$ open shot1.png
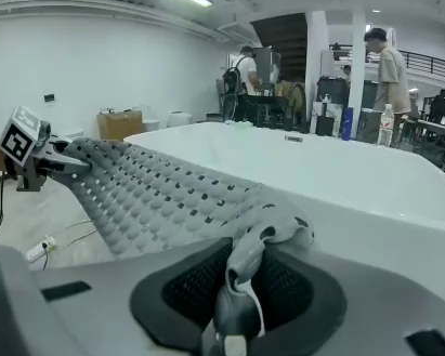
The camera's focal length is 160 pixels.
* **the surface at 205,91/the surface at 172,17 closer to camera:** the surface at 172,17
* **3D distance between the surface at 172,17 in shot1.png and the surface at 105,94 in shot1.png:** 6.7 ft
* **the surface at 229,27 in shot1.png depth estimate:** 9.1 ft
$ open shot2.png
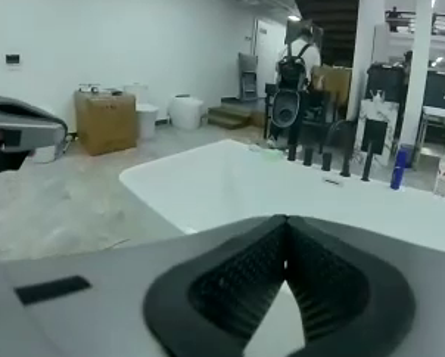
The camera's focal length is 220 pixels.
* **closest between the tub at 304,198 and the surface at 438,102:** the tub at 304,198
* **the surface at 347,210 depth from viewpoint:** 2.9 ft
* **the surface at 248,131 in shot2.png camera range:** 11.4 ft
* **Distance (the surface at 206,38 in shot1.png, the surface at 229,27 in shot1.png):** 2.2 ft
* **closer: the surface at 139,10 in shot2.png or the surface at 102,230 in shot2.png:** the surface at 102,230 in shot2.png
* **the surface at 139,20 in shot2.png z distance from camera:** 9.0 ft
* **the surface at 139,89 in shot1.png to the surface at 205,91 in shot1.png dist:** 5.7 ft
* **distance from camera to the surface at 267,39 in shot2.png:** 13.7 ft
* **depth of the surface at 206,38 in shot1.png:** 10.5 ft
